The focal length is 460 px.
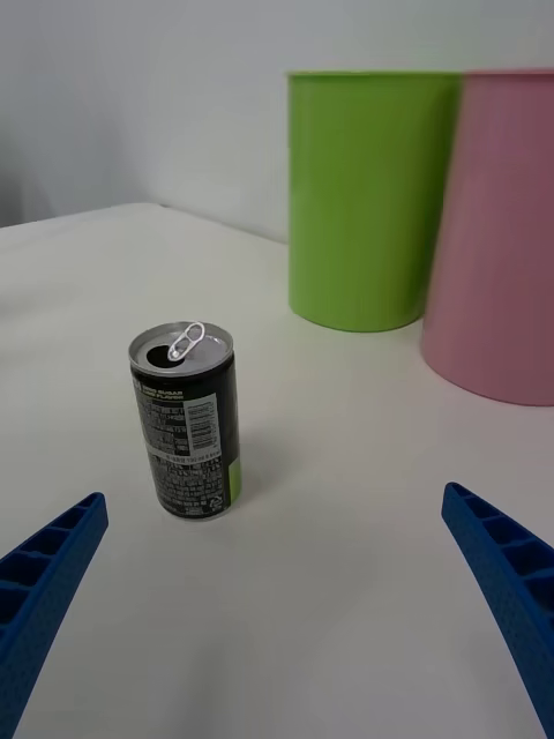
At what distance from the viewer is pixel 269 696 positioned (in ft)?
0.612

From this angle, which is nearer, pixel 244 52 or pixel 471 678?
pixel 471 678

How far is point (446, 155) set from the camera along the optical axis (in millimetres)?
364

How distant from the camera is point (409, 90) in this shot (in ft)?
1.091

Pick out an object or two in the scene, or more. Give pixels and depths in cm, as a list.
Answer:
- lime green bin [369, 202]: 38.2 cm
- can [186, 422]: 21.7 cm

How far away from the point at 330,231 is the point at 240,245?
0.968 feet

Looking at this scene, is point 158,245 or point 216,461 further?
point 158,245

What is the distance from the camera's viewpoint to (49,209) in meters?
1.174

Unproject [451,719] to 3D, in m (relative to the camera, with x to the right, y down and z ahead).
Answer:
(0.072, 0.139, 0.180)

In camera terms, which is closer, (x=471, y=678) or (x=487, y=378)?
(x=471, y=678)

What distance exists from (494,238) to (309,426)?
0.600 ft

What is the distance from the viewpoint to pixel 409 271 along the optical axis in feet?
1.384

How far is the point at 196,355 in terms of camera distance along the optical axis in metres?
0.218

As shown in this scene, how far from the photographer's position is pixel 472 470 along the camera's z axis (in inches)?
11.59

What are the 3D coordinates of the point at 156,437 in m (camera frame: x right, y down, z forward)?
(-0.058, 0.032, 0.228)

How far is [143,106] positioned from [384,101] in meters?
0.574

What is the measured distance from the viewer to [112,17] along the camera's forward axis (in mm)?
717

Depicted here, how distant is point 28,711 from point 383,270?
38.5 cm
